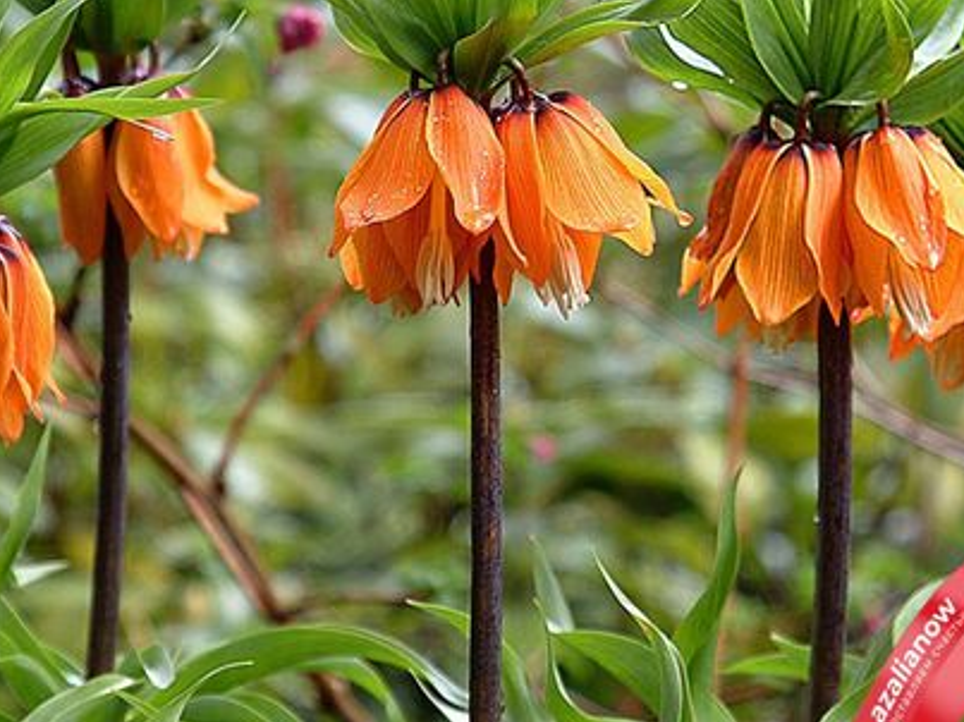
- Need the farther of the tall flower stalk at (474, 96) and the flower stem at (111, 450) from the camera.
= flower stem
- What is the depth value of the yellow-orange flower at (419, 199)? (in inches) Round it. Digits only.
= 33
